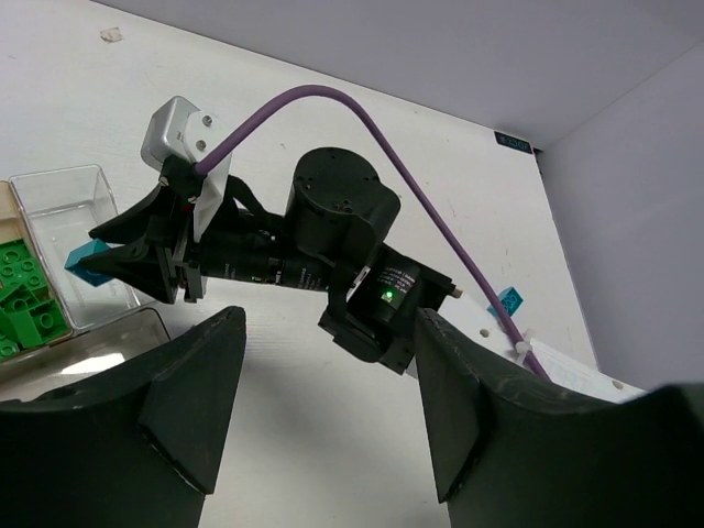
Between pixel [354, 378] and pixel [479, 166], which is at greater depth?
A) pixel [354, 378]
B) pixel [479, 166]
B)
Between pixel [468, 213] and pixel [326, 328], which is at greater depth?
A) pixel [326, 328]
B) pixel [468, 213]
B)
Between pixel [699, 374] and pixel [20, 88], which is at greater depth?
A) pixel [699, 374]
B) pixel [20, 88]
A)
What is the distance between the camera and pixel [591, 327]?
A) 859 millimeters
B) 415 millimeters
A)
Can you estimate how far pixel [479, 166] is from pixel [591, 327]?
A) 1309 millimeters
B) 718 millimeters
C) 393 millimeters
C)
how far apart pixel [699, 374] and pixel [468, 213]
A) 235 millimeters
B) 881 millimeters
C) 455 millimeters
C)
